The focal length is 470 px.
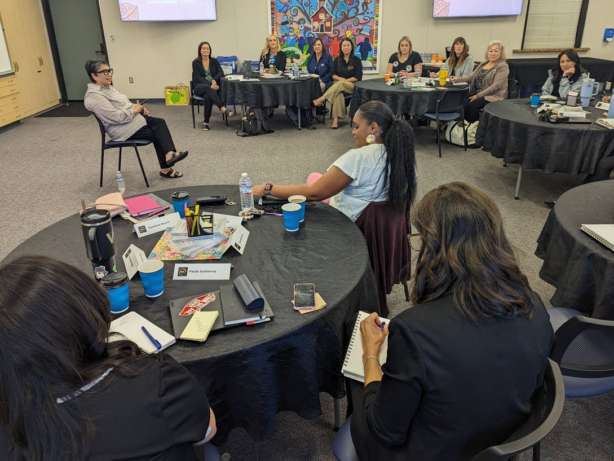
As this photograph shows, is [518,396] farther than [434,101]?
No

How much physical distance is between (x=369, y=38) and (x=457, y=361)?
8.10 m

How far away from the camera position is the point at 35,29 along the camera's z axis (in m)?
7.80

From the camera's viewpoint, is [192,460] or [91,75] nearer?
[192,460]

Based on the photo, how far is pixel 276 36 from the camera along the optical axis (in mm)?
8013

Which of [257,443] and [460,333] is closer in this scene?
[460,333]

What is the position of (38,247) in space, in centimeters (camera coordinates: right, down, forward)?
(-109, 7, 192)

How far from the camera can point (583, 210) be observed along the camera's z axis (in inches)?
87.3

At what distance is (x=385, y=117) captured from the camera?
2.34m

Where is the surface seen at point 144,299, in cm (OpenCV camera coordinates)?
(-55, 24, 159)

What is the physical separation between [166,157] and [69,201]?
3.33 ft

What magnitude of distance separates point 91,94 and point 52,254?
2.92 m

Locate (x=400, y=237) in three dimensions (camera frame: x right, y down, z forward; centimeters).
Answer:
(50, 4, 248)

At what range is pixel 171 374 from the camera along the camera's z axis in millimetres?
1005

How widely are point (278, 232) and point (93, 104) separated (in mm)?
3079

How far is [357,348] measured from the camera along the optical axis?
1550 millimetres

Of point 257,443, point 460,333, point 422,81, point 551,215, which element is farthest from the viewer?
point 422,81

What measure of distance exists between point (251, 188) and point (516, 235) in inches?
94.0

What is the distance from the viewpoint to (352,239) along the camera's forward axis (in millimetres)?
1971

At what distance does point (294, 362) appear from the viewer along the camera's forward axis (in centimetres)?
147

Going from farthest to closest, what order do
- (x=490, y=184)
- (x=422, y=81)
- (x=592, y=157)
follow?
(x=422, y=81) > (x=490, y=184) > (x=592, y=157)

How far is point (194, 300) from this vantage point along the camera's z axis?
1549 millimetres

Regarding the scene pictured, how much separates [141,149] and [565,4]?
290 inches
